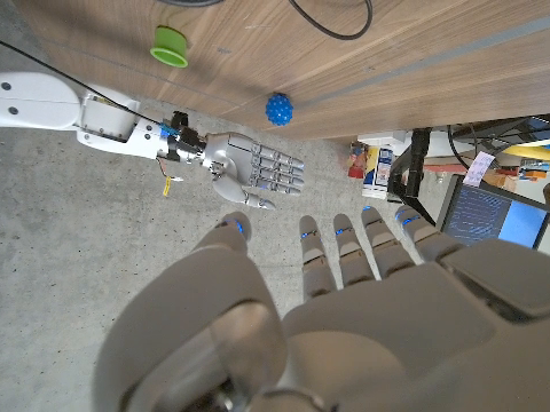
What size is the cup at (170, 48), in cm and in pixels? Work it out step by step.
True size ≈ 5.1 cm
Opposite edges: (167, 64), (175, 30)
Apparent size = sqrt((175 - 167)^2 + (64 - 30)^2) = 35 px
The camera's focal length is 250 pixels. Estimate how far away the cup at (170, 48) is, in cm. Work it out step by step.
Depth = focal length * true size / apparent size = 250 * 5.1 / 35 = 36.4 cm
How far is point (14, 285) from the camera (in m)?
0.655
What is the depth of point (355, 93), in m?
0.488
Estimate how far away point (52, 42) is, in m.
0.492
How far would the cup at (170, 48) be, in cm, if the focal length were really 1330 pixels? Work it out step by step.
Depth = focal length * true size / apparent size = 1330 * 5.1 / 35 = 193.8 cm
